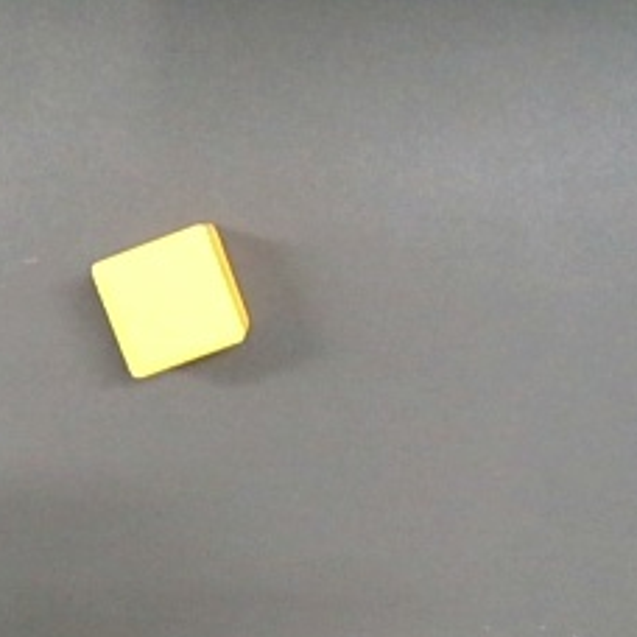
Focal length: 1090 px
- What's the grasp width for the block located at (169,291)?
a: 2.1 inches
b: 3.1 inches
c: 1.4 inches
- a
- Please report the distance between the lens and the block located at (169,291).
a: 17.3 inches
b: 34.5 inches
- a
